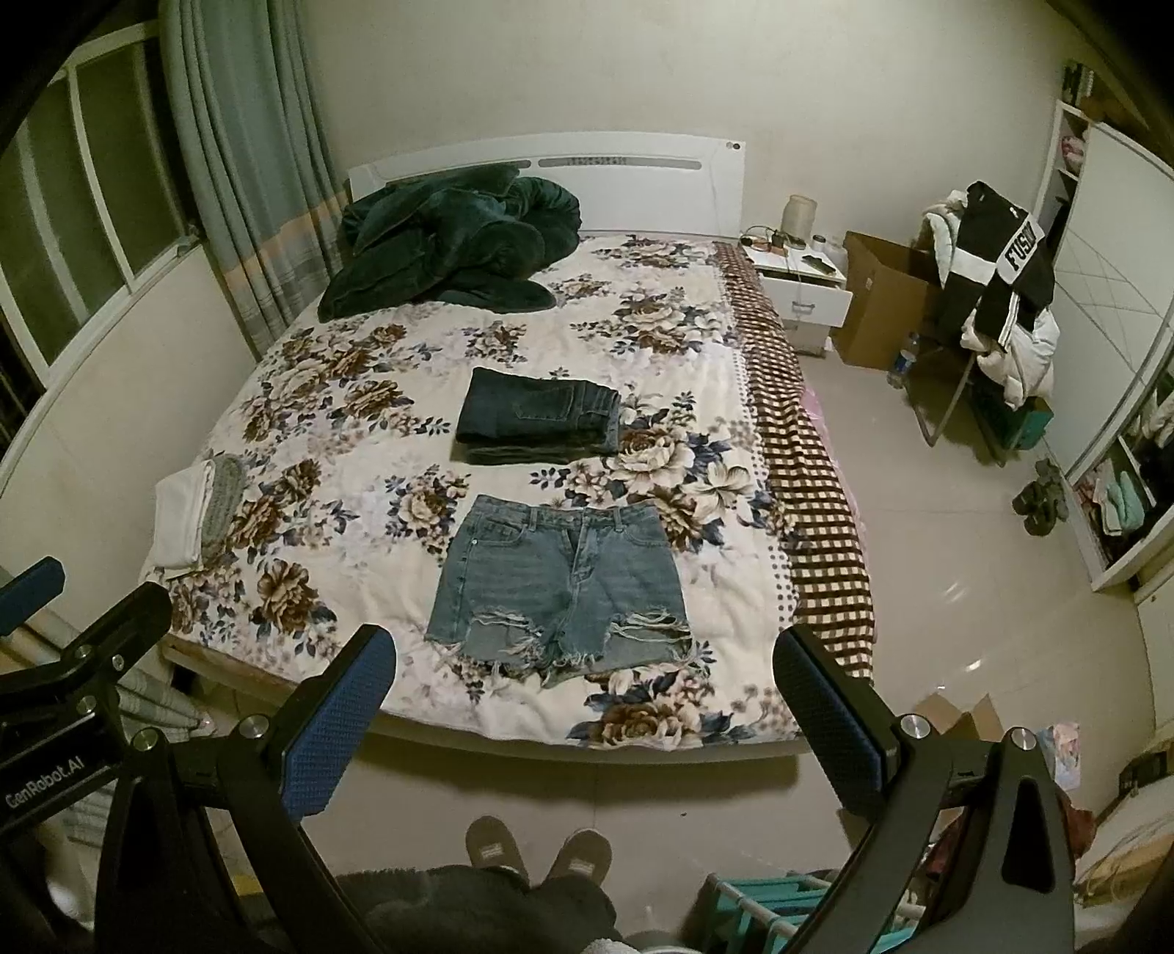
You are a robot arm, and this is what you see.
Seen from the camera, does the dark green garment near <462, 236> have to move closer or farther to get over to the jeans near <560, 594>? closer
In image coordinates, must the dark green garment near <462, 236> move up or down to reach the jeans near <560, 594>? down
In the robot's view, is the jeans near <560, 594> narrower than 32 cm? No.
